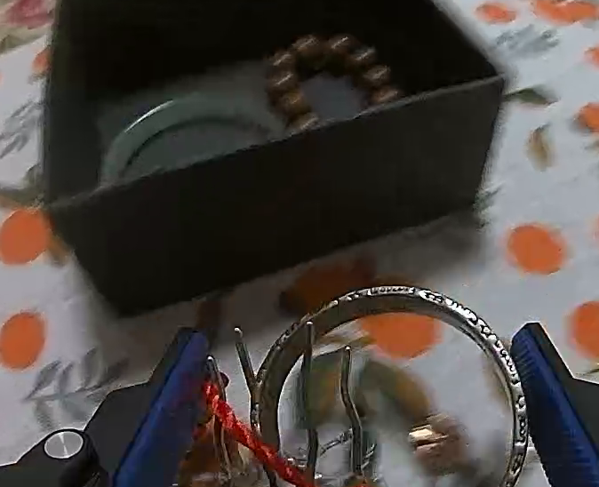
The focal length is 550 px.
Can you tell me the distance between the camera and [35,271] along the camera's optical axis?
0.182m

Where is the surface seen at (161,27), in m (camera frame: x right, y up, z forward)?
(-0.061, 0.091, 0.216)

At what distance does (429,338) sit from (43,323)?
0.410 feet

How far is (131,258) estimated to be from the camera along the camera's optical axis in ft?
0.477

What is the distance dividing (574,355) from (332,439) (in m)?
0.076

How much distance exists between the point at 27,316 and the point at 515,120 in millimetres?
199

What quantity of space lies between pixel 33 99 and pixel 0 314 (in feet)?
0.393

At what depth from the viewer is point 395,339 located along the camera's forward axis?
158mm

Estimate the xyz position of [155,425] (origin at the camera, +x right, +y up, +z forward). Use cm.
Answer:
(-2.4, -3.0, 8.6)

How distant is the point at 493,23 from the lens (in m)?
0.246

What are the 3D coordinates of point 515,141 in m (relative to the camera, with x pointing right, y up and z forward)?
(0.084, 0.039, 0.198)

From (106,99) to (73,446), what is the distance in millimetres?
183

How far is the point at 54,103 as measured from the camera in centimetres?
15.0

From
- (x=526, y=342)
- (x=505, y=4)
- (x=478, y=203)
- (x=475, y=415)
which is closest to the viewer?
(x=526, y=342)

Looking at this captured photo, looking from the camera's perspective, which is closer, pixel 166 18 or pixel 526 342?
pixel 526 342

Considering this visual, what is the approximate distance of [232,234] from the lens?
0.496ft

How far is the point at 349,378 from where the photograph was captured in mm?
152

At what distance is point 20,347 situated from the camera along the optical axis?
16.4 cm

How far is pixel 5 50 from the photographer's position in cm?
78.6

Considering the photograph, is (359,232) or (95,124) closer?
(359,232)

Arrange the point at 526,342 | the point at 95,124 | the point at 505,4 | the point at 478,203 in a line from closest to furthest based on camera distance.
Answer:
the point at 526,342 < the point at 478,203 < the point at 95,124 < the point at 505,4

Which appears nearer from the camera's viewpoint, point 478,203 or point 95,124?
point 478,203

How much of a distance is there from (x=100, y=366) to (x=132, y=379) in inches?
0.48
